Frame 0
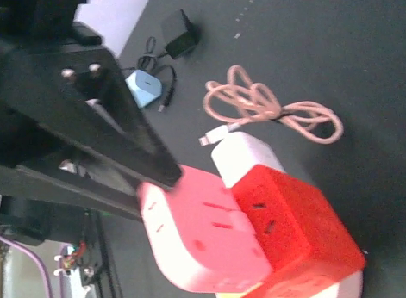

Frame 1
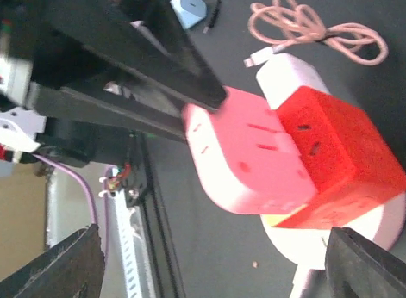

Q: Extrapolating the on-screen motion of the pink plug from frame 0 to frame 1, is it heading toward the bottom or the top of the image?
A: the top
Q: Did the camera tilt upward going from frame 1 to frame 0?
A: yes
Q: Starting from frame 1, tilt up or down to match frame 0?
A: up
